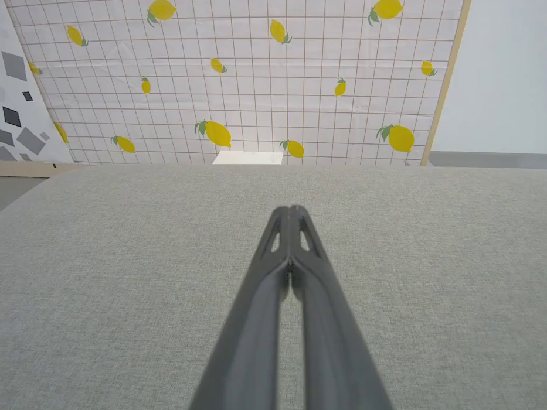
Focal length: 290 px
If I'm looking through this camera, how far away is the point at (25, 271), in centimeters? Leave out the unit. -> 26.7
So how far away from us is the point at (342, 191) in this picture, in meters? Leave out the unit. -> 0.344
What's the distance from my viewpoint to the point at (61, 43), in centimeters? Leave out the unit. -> 74.4
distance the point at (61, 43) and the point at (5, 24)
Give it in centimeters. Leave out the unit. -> 15.1
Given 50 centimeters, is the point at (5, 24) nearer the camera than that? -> No.
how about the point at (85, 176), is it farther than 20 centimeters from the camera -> Yes.
